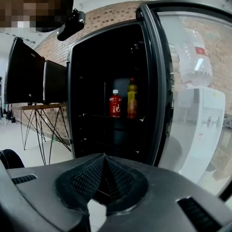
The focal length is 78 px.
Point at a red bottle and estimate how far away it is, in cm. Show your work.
Location: (115, 103)
Endpoints: (114, 116), (115, 89)
Span in the image = sqrt((115 - 114)^2 + (116 - 89)^2) = 27 px
Actual span: about 15.0 cm
Depth = focal length * actual span / span in the image = 78 * 15.0 / 27 = 43.3 cm
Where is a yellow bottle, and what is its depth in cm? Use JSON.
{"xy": [132, 98], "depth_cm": 40.3}
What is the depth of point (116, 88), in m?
0.514
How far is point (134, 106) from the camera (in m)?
0.406
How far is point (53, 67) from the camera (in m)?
0.717
